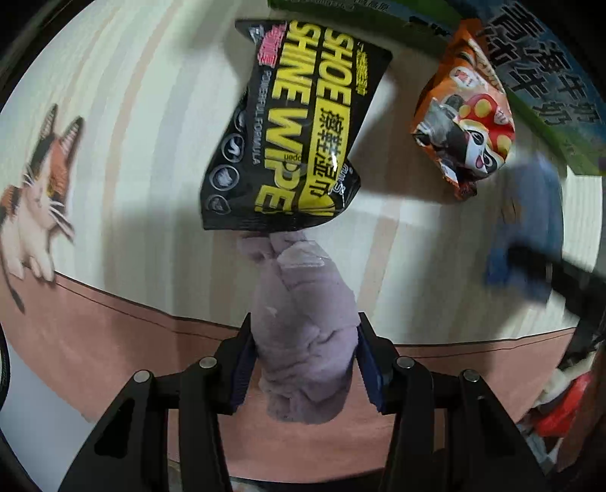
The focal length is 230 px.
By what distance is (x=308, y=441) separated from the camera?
15.6 cm

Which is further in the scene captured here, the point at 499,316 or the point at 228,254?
the point at 499,316

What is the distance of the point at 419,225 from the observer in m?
0.113

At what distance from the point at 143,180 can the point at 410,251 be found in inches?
5.94

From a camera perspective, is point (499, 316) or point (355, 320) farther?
point (499, 316)

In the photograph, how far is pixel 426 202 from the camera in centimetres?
11.1

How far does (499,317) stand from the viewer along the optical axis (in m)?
0.136

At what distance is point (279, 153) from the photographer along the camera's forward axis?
8.0cm

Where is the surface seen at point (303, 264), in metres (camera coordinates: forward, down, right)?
(0.091, 0.003, 0.000)

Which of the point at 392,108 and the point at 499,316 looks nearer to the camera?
the point at 392,108

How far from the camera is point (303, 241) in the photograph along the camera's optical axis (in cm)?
10.2

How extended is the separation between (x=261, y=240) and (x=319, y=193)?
0.113 feet

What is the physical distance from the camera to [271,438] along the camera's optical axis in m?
0.153

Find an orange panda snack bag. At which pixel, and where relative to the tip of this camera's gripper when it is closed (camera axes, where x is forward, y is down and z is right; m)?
(466,125), offset (-0.065, -0.088, 0.065)

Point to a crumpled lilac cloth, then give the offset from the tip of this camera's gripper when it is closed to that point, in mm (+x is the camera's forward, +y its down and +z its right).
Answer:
(303, 326), offset (-47, -9, 0)

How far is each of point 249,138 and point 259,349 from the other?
83 mm

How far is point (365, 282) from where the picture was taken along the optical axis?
4.68 inches

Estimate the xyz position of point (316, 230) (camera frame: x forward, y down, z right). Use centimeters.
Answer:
(11.1, -1.3, 0.6)

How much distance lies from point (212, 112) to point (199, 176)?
0.035 m
